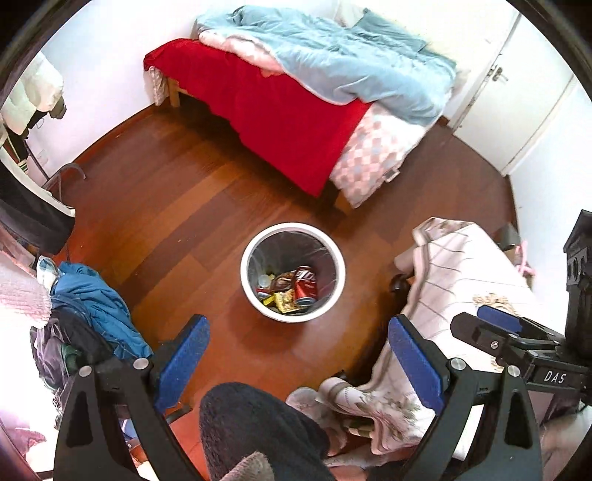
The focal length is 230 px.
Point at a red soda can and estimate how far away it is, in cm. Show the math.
Location: (305, 287)
Opposite edges: (292, 288), (317, 285)
Size in the image = sqrt((317 - 292)^2 + (288 - 285)^2) = 25 px
Actual size: about 7.0 cm
Distance = focal length * actual size / size in the image = 230 * 7.0 / 25 = 64.4 cm
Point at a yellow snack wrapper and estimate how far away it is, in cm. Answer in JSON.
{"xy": [283, 302], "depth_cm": 62.9}
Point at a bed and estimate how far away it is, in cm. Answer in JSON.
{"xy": [281, 100], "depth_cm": 64.6}
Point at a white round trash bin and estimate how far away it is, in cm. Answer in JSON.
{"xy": [252, 292], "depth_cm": 47.8}
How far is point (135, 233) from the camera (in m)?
0.75
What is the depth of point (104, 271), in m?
0.65
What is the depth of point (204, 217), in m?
0.83
